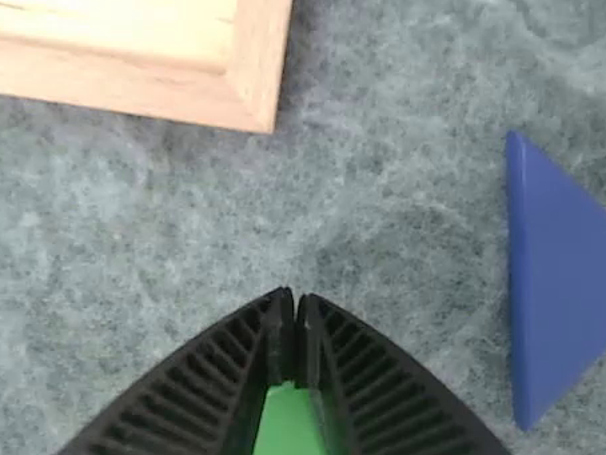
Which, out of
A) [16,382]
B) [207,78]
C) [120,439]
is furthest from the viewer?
[16,382]

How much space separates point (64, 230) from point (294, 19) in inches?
2.58

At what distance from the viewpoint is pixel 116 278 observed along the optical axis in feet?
0.440

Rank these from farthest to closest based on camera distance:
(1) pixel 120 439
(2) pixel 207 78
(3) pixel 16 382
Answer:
(3) pixel 16 382, (2) pixel 207 78, (1) pixel 120 439

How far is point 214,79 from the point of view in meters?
0.118

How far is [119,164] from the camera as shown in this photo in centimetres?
12.9

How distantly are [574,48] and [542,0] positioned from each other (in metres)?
0.013

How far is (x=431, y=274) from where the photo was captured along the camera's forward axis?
0.447ft

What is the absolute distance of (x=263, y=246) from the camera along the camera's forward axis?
0.133 meters

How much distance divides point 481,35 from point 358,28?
0.086 feet

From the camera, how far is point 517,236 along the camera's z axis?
129 millimetres

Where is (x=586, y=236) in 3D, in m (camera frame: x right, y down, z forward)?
(0.060, 0.002, 0.125)

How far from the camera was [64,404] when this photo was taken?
140mm

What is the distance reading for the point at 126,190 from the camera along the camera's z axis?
13.0 cm

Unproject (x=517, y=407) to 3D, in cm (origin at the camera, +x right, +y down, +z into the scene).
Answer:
(5.0, 4.2, 13.8)

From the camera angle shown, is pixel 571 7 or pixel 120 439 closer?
pixel 120 439

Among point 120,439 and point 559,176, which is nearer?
point 120,439

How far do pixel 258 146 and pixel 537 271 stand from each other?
0.066m

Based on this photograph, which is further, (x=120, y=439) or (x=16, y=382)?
(x=16, y=382)

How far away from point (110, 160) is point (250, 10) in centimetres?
4.3

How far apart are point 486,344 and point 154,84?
0.093 m

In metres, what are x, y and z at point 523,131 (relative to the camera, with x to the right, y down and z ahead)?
(0.049, -0.021, 0.130)

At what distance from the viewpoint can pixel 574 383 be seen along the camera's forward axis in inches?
5.67
